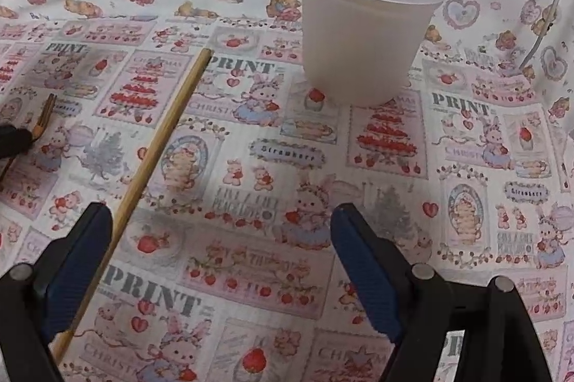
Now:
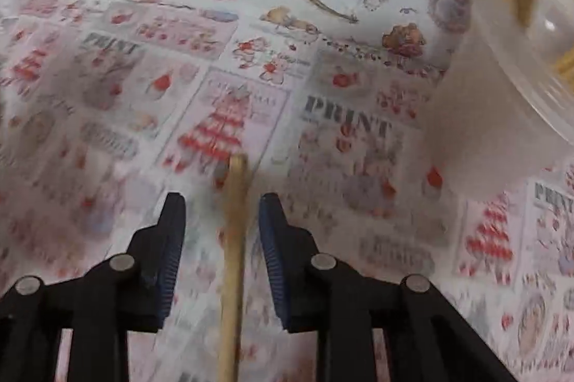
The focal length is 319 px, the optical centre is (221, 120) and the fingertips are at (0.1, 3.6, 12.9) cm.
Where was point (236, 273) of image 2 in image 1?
[148, 175]
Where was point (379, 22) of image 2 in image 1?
out of view
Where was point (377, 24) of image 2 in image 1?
out of view
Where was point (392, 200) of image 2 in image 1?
[277, 113]
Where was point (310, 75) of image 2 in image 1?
[208, 43]
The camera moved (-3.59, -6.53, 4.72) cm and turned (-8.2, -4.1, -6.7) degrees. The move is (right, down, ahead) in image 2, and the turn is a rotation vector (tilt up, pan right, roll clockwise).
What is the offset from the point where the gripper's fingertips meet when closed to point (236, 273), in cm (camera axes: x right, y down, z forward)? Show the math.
Match in image 1: (148, 175)
Lens distortion: significant, but it mostly cancels in the depth
Corrected for the turn = (148, 175) rotated by (8.2, 4.1, 6.7) degrees = (169, 121)
Shift in y = 121 − 273 = -152 px
Pixels from centre = 121 − 120 = 1 px
Depth = (focal length × move down − pixels from centre × move ahead) ÷ shift = (319 × (-6.53) − 1 × 4.72) ÷ (-152) = (-2083.07 − 4.72) ÷ (-152) = -2087.79 ÷ (-152) = 13.7 cm
Right of the camera ≈ 0.7 cm
Down from the camera ≈ 7.2 cm
Offset = (right, down, depth) − fingertips = (0.7, 7.2, 13.7) − (0.1, 3.6, 12.9) = (0.6, 3.6, 0.8) cm
Between the fingers? no
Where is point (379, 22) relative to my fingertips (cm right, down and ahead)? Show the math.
Match in image 1: out of view, so can't triangulate
Depth by eye ≈ 18.1 cm
Right of the camera ≈ 10.2 cm
Down from the camera ≈ -6.4 cm
Offset = (right, down, depth) − fingertips = (10.2, -6.4, 18.1) − (0.1, 3.6, 12.9) = (10.1, -10.0, 5.2) cm
Between the fingers? no
